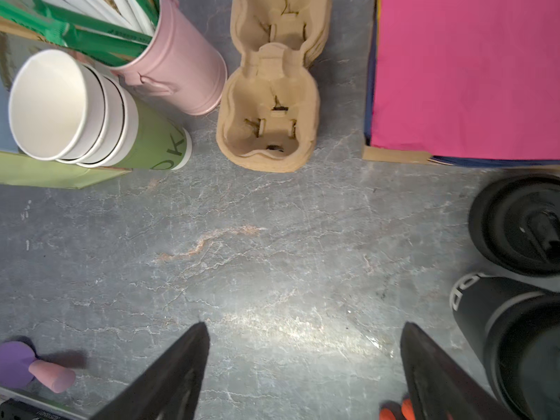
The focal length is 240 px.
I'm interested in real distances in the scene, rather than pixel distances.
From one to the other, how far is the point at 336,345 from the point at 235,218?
0.195 metres

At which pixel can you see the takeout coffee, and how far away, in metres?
(559, 350), 0.122 metres

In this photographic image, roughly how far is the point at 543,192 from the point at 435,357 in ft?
0.725

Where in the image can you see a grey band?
(512,307)

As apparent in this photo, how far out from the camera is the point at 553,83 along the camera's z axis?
17.3 cm

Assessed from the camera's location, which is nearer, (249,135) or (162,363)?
(162,363)

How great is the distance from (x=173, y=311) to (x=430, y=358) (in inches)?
14.14

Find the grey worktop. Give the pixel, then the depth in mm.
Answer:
[273,273], 308 mm

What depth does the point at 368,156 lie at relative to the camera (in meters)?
0.249

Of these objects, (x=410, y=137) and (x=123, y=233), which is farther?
(x=123, y=233)

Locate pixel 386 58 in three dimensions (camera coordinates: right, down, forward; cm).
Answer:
(10.3, -13.7, 21.2)

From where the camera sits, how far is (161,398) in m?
0.071

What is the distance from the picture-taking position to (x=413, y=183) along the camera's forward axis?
25.3 centimetres

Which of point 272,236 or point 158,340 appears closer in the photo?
point 272,236

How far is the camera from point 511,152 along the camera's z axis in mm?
185

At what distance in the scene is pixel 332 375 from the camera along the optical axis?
0.284 metres

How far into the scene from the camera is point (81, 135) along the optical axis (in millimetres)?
211

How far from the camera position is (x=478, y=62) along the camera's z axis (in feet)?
0.629

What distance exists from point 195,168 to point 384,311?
300 millimetres

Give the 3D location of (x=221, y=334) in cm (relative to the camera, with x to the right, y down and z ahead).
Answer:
(-7.7, 15.7, 33.3)
